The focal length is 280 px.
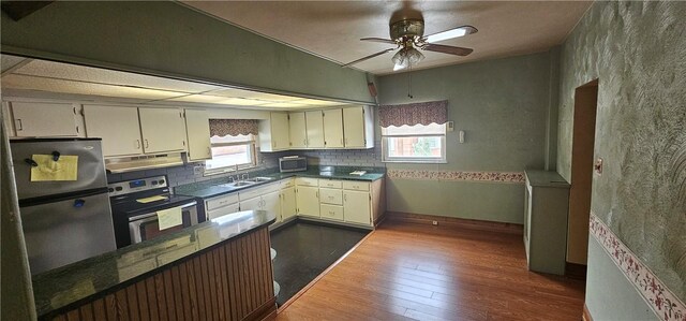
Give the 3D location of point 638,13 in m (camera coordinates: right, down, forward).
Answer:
(1.37, -0.68, 1.29)

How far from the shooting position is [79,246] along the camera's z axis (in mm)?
2248

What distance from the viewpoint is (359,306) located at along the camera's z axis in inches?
96.6

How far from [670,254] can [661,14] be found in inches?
36.8

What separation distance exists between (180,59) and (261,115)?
2.84 metres

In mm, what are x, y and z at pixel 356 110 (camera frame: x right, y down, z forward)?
(212, -796, 4383)

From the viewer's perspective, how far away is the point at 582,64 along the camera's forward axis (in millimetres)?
2273

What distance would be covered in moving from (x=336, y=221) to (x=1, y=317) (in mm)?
3832

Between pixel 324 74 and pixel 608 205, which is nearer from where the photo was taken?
pixel 608 205

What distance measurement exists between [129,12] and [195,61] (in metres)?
0.40

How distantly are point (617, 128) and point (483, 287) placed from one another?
179 cm

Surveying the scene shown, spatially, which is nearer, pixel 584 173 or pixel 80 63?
pixel 80 63

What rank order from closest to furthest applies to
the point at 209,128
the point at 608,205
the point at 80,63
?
the point at 80,63 < the point at 608,205 < the point at 209,128

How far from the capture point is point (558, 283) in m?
2.67

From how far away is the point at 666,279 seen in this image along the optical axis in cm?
106

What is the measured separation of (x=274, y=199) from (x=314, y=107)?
159 centimetres

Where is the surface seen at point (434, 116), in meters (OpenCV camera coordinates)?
(1.35, -0.65, 4.09)

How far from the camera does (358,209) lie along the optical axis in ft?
14.0

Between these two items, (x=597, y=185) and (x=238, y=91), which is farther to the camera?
(x=238, y=91)

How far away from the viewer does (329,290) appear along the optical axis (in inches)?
106

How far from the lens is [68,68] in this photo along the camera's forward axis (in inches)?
57.4

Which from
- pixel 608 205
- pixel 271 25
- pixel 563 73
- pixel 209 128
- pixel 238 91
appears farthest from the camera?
pixel 209 128

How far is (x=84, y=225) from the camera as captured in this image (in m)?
2.27
